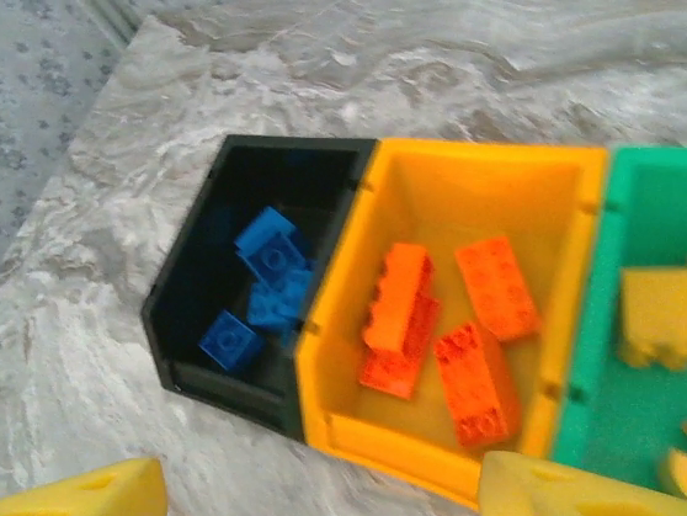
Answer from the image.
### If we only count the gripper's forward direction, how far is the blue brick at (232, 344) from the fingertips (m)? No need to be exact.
0.22

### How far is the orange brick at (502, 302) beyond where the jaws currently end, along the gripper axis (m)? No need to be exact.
0.18

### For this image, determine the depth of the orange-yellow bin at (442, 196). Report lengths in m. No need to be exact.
0.30

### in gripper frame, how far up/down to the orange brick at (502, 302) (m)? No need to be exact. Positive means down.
0.05

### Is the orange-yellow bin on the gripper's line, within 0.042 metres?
No

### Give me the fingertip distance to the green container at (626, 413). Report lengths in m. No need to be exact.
0.22

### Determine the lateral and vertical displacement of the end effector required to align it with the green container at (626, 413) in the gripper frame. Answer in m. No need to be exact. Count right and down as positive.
[0.16, 0.09]

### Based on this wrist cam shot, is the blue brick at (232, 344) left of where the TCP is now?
Yes

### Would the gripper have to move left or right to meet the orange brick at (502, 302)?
right

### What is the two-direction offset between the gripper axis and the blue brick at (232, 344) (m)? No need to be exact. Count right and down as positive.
[-0.06, 0.10]

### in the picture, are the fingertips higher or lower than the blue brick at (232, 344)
Lower

